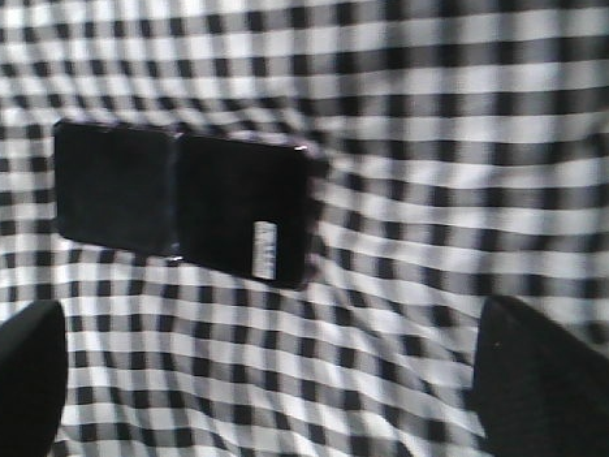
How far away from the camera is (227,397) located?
33.5 centimetres

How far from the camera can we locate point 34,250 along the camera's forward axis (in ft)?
1.249

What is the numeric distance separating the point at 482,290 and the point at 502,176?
50mm

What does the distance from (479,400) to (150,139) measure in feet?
0.839

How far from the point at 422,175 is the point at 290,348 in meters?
0.109

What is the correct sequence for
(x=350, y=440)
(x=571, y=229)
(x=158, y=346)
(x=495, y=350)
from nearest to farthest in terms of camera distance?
1. (x=495, y=350)
2. (x=571, y=229)
3. (x=350, y=440)
4. (x=158, y=346)

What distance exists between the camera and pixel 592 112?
255 mm

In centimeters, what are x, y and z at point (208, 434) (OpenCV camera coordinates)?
(-4.9, 10.6, 34.1)

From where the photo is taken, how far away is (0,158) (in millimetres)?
368

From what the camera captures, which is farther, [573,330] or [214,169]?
[214,169]

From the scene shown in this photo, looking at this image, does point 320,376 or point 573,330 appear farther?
point 320,376

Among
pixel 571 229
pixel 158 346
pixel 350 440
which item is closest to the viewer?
pixel 571 229

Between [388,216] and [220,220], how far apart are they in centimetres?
9.0

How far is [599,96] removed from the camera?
0.253 m

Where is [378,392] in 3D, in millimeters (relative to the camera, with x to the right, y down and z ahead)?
(34, 75, 304)

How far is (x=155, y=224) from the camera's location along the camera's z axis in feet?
1.159

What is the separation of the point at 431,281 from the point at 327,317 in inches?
2.27

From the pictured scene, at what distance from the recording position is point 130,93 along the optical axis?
32.7 cm

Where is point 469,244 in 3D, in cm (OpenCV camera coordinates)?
(7.1, 0.7, 28.3)

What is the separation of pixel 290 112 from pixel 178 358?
143mm

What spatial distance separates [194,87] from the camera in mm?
307

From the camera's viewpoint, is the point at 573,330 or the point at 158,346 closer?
the point at 573,330

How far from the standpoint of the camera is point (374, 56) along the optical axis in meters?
0.268
